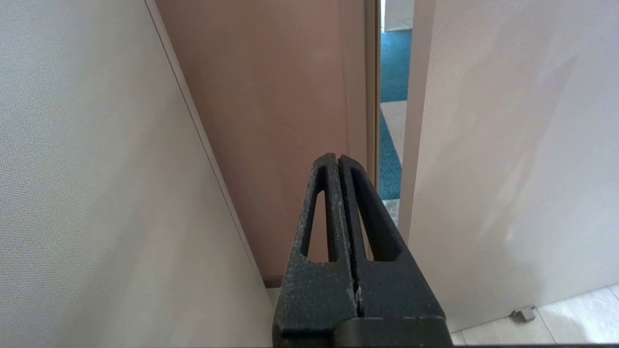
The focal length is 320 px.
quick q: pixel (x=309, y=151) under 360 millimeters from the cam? no
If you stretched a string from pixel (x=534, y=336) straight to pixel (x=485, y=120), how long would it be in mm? 687 millimeters
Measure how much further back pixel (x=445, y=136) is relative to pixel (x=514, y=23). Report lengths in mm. 79 millimeters
